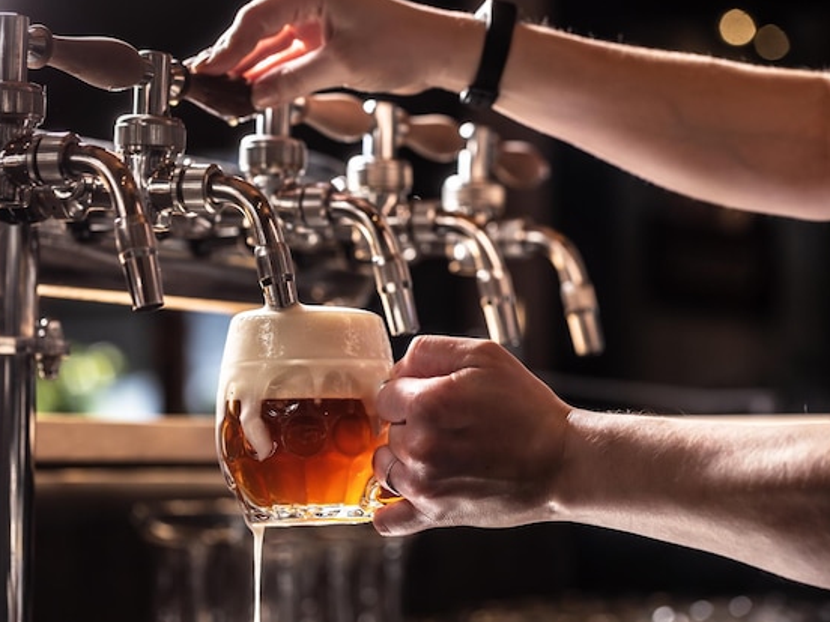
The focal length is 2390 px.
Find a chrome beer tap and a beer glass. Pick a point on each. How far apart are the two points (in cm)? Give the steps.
Chrome beer tap: pixel (196, 181), depth ≈ 133.6 cm
Beer glass: pixel (302, 413), depth ≈ 128.7 cm
Offset in the image plane ≈ 14.3 cm
Depth offset = 133.6 − 128.7 = 4.9 cm
Total distance = √(offset in the image plane² + depth offset²) = √(14.3² + 4.9²) = 15.1 cm
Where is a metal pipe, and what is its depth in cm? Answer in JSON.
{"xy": [125, 223], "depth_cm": 125.6}
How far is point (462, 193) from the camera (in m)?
1.760
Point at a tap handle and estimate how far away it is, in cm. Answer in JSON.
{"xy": [87, 59], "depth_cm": 134.1}
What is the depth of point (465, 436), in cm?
129.6
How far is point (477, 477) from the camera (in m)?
1.296
